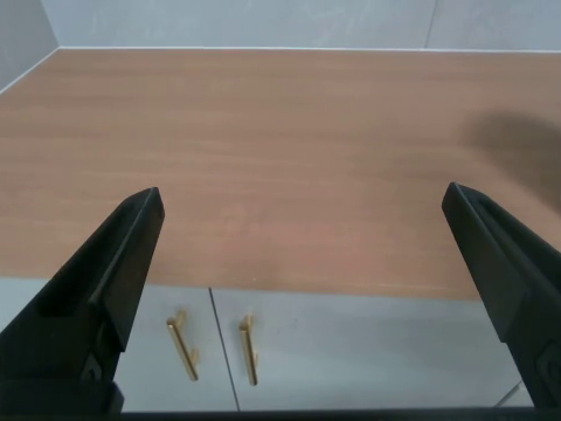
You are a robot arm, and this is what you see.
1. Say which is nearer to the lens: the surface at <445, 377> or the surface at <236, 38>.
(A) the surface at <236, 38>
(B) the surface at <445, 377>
B
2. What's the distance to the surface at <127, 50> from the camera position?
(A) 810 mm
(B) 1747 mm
A
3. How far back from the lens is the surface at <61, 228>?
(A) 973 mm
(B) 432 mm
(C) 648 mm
B
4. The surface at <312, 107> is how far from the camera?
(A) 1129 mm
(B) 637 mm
B
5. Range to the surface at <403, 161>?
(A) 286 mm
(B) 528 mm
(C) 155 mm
B
